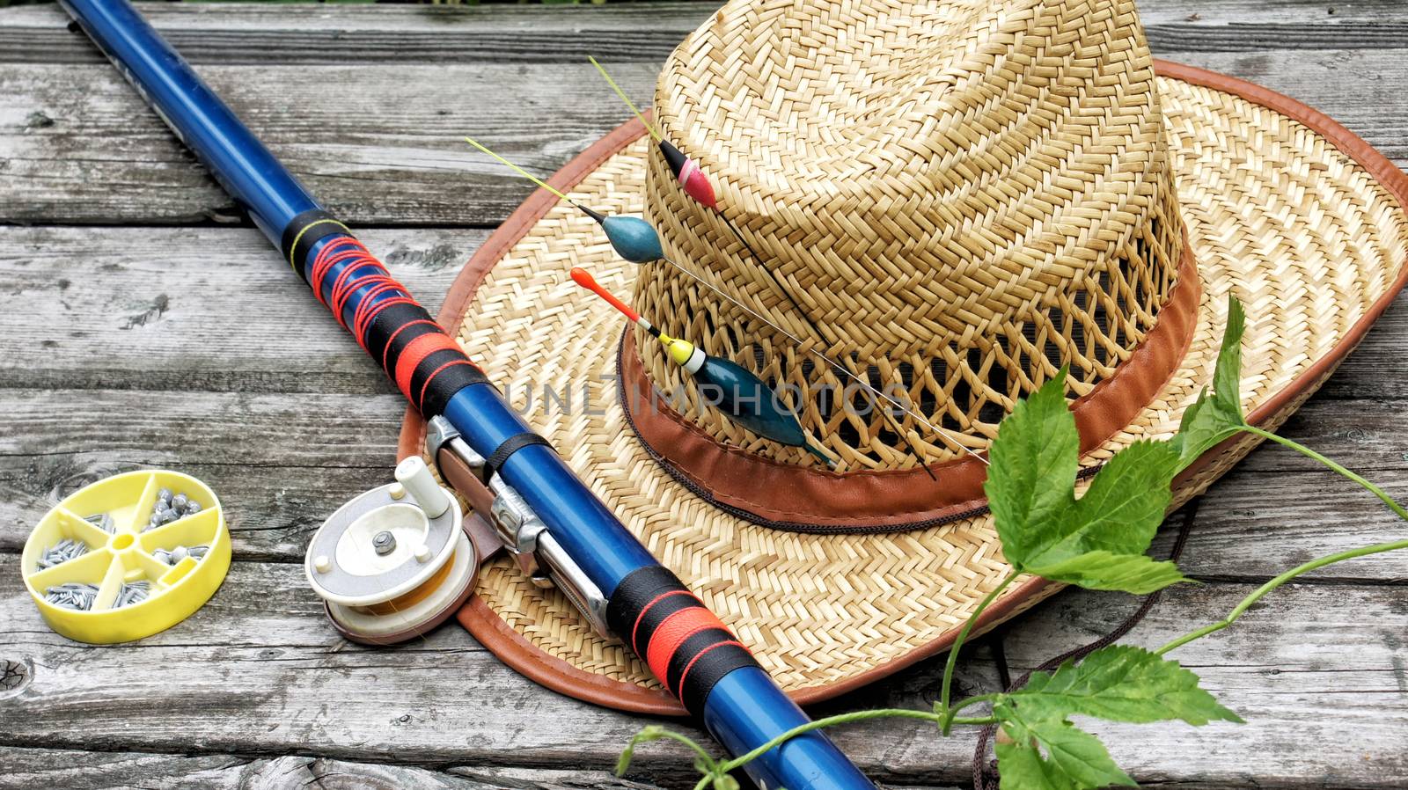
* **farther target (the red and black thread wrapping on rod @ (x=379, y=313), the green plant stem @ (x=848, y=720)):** the red and black thread wrapping on rod
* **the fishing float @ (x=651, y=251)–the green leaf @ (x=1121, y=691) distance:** 20.9 cm
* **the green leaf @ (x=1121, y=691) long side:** 6.0 cm
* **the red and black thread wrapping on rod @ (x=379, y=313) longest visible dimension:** 9.1 cm
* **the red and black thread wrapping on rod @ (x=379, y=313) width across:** 2.7 cm
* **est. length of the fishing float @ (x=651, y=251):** 19.3 cm
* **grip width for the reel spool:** 6.1 cm
